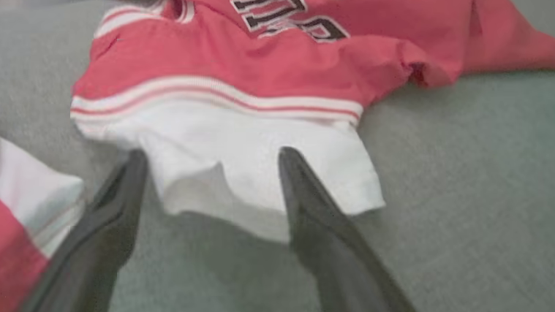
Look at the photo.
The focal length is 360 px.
Does the camera see the spot at pixel [507, 214] at a greater distance than the spot at pixel [494, 42]? no
quick check: the spot at pixel [58, 112] or the spot at pixel [281, 306] closer to cam? Answer in a sentence. In the comparison between the spot at pixel [58, 112] and the spot at pixel [281, 306], the closer to the camera is the spot at pixel [281, 306].
Find the distance between the spot at pixel [360, 267] and the camera. Answer in a sentence. The distance between the lens and the spot at pixel [360, 267] is 2.9 inches.
From this vantage point, how far off is the spot at pixel [34, 57]? Answer in a sentence. The image puts the spot at pixel [34, 57] at a depth of 8.4 inches.
distance camera the spot at pixel [137, 53]
Answer in a sentence. The camera sees the spot at pixel [137, 53] at a depth of 7.7 inches.
Estimate the real-world distance between the spot at pixel [58, 112] and the spot at pixel [360, 267]. Answer in a sentence. The actual distance between the spot at pixel [58, 112] and the spot at pixel [360, 267] is close to 7.0 inches.
